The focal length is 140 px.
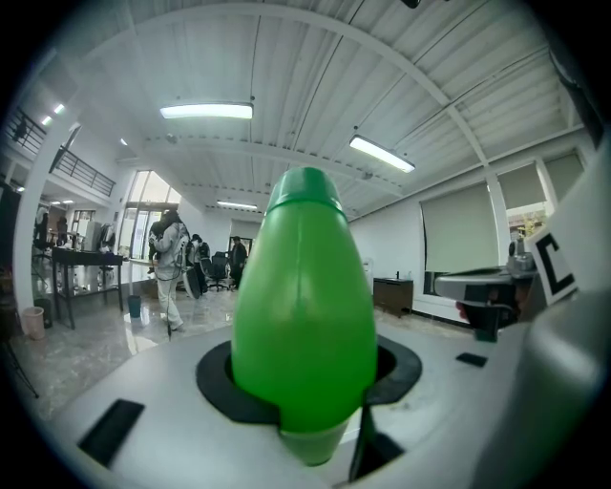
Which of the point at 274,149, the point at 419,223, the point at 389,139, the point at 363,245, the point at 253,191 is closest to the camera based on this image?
the point at 389,139

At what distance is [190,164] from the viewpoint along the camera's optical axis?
244.0cm

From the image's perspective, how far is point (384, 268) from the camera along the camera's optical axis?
3.720m

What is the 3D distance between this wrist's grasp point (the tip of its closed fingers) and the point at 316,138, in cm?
253.1

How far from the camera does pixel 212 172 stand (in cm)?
282.8

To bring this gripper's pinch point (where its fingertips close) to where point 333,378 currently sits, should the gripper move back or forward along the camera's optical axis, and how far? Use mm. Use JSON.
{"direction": "back", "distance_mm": 40}

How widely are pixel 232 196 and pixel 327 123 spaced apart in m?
3.447

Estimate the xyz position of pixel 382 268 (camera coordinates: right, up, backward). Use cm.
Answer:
(212.3, -66.5, -378.5)

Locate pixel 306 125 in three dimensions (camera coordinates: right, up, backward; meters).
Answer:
(-0.005, 1.714, -1.710)

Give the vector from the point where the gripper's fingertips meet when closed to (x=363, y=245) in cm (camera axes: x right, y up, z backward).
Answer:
(184.6, 3.6, -448.3)

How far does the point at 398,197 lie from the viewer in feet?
10.436

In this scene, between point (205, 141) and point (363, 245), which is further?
point (363, 245)

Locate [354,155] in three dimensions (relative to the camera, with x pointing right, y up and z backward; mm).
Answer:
(832, 1589, -2227)

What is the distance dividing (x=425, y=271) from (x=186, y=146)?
5252 mm

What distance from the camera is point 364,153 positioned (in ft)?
7.015

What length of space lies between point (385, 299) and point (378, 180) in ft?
8.809

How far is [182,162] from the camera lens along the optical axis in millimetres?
2323

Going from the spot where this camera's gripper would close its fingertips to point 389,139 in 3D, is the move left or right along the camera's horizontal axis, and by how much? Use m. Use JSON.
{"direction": "right", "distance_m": 1.260}

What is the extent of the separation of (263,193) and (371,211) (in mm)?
3286

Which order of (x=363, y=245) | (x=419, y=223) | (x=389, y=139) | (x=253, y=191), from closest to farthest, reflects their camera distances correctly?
(x=389, y=139), (x=419, y=223), (x=253, y=191), (x=363, y=245)

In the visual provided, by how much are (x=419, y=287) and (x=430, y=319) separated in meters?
0.730

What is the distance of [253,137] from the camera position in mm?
1918

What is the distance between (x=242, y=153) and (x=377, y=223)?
3.903 meters

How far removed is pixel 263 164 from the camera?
2.660m

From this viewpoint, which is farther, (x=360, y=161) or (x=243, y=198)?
(x=243, y=198)

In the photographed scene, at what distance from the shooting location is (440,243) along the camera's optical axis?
7.900ft
